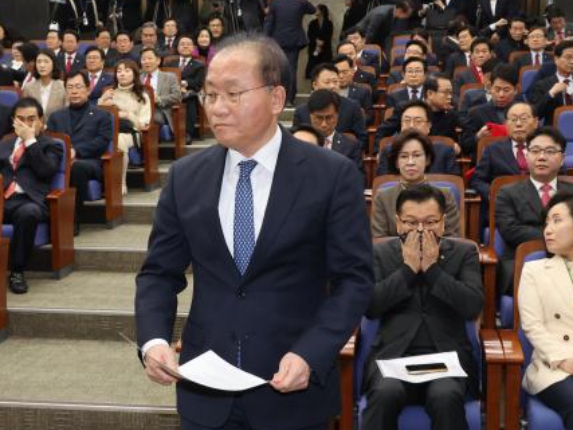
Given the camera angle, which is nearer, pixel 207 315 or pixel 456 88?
pixel 207 315

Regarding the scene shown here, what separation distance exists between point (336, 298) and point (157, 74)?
18.9 feet

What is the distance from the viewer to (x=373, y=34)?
9.74m

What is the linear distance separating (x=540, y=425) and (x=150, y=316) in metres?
1.42

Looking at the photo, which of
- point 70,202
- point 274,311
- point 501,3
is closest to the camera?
point 274,311

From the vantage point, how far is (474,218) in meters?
4.16

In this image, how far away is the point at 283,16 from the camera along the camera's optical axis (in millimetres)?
8858

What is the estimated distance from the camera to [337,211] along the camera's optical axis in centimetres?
165

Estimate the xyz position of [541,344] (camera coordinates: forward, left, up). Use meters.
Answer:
(2.84, -0.74, -0.38)

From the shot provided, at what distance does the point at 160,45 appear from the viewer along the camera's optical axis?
9.49 meters

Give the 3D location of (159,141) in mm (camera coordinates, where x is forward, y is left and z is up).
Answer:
(6825, 877, 503)

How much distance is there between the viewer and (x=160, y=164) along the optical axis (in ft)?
21.8

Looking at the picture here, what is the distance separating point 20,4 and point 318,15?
318 cm

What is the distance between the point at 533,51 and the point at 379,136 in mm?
2607

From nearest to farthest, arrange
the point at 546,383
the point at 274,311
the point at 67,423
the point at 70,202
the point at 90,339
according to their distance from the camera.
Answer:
1. the point at 274,311
2. the point at 546,383
3. the point at 67,423
4. the point at 90,339
5. the point at 70,202

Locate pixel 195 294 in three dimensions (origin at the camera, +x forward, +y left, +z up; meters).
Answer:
(1.74, 0.16, -0.14)

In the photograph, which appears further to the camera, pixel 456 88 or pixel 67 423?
pixel 456 88

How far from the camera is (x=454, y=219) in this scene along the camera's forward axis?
11.7 feet

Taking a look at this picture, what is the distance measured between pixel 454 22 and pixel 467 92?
292 cm

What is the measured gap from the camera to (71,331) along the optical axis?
4084mm

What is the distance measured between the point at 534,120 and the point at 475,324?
1823mm

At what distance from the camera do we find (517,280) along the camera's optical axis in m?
3.05

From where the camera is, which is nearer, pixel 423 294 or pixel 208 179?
pixel 208 179
